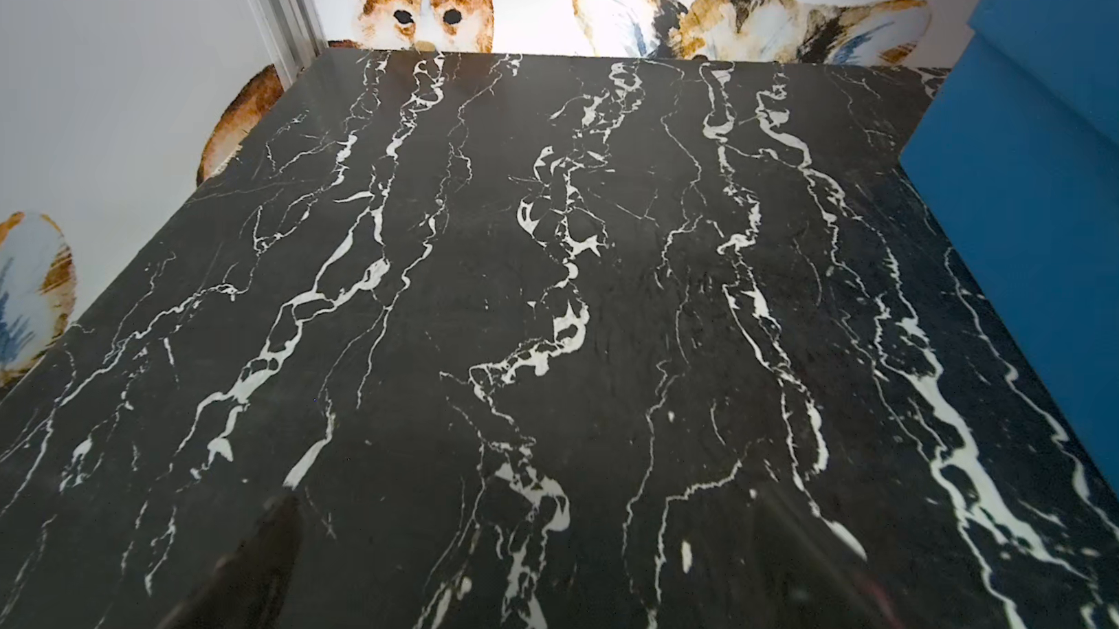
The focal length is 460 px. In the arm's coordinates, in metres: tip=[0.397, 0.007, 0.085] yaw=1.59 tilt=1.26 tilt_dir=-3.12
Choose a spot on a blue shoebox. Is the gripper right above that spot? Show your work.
Blue shoebox: at (1056, 148)
Spot straight below the gripper: (537, 597)
Gap right in the image ≈ 0.216 m
Gap up in the image ≈ 0.130 m
Image right, in the arm's axes = (cos(yaw), sin(yaw)) = (cos(1.59), sin(1.59)) = (-0.019, 1.000)
Image up, in the arm's axes = (-sin(yaw), cos(yaw)) = (-1.000, -0.019)
Move = gap right × image right + gap up × image up = 0.216 × (-0.019, 1.000) + 0.130 × (-1.000, -0.019) = (-0.134, 0.214) m
New position = tip + move = (0.397, 0.007) + (-0.134, 0.214) = (0.263, 0.221) m
Distance to move = √((-0.134)² + 0.214²) = 0.252 m
Lined up (within 0.02 m)? 0.252 ≥ 0.02, so no
